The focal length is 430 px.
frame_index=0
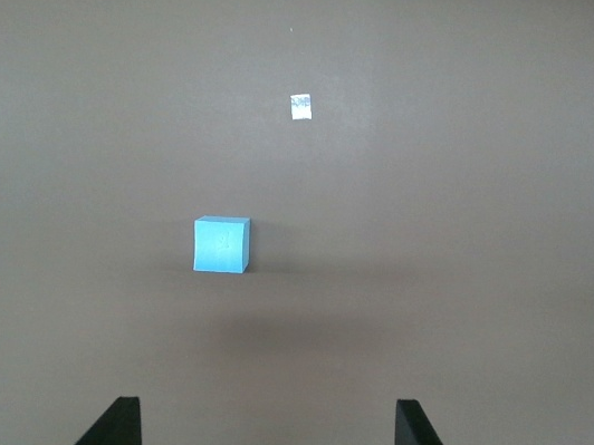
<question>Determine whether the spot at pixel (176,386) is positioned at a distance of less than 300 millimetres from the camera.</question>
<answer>no</answer>
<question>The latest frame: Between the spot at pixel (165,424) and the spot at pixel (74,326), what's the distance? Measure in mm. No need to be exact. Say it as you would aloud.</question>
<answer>one hundred ninety-two millimetres</answer>
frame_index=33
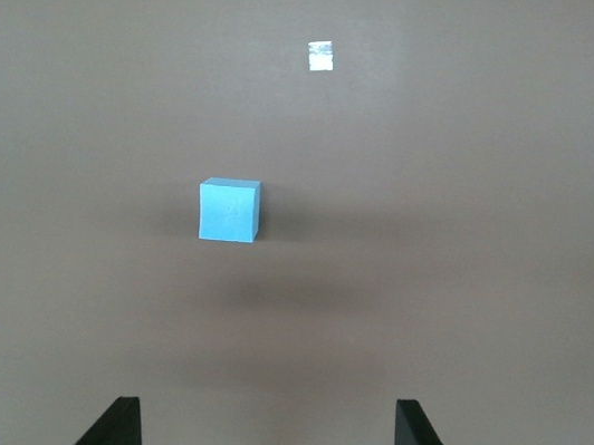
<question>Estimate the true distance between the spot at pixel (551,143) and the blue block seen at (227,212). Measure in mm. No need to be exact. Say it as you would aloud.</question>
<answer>three hundred seventy-eight millimetres</answer>
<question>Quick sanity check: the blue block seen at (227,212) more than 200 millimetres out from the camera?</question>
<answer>yes</answer>
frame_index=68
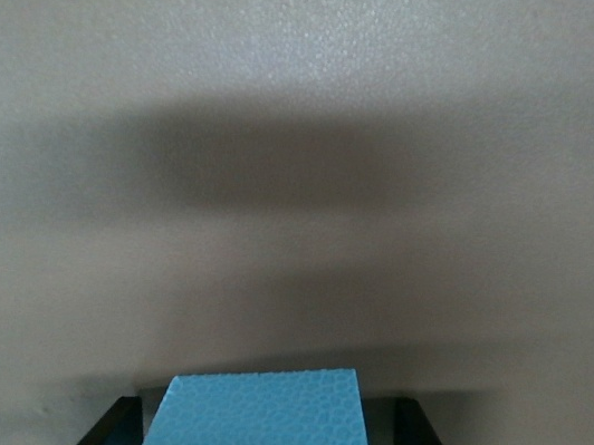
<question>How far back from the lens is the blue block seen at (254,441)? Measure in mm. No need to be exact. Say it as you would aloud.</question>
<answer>one hundred fifteen millimetres</answer>
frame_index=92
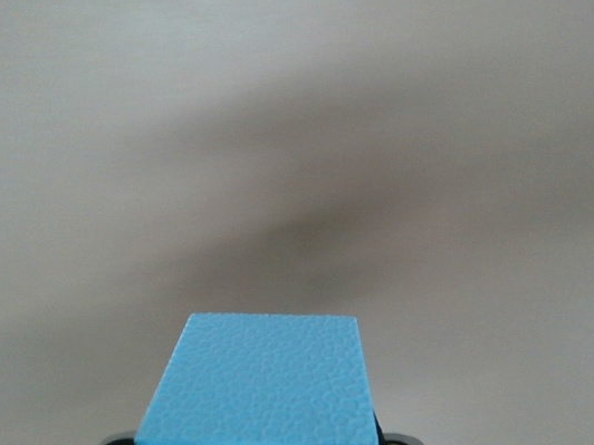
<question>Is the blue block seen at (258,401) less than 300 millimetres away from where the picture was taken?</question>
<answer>yes</answer>
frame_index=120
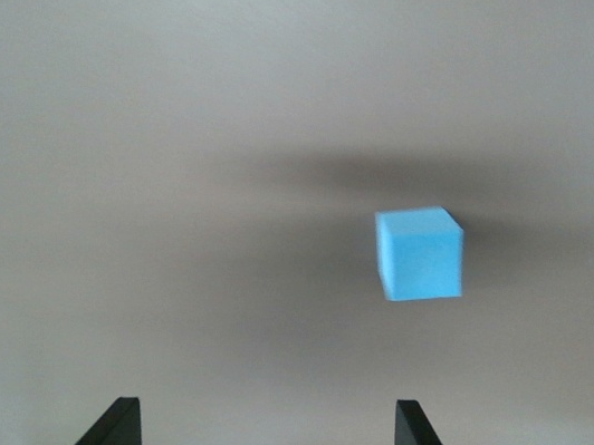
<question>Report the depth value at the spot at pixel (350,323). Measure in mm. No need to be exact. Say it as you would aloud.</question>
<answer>four hundred forty-two millimetres</answer>
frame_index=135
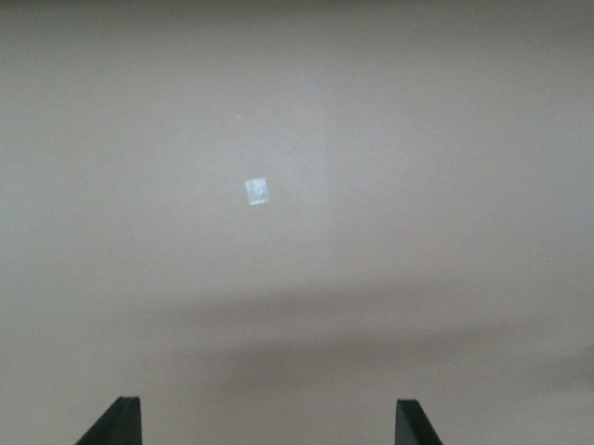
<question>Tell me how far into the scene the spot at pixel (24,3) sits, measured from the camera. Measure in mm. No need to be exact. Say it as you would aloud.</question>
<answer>five hundred twenty-one millimetres</answer>
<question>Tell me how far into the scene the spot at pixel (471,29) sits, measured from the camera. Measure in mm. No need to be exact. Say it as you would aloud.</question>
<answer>five hundred thirty-one millimetres</answer>
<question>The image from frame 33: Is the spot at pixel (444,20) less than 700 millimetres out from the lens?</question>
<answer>yes</answer>
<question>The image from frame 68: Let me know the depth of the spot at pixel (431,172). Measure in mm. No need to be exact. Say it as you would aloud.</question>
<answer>one hundred nineteen millimetres</answer>
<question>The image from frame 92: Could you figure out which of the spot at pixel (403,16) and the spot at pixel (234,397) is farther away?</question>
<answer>the spot at pixel (403,16)</answer>
